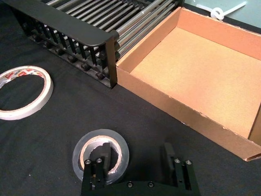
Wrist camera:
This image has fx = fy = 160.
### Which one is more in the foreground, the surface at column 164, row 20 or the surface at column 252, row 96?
surface at column 252, row 96

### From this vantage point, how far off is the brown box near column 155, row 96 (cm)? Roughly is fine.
21

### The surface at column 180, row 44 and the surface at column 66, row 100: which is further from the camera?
surface at column 180, row 44

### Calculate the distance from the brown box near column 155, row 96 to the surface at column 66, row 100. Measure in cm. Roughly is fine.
13

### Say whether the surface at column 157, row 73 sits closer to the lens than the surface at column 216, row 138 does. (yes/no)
no

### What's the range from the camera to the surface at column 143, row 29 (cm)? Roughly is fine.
25

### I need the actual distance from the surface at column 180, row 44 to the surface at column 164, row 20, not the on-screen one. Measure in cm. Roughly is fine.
5

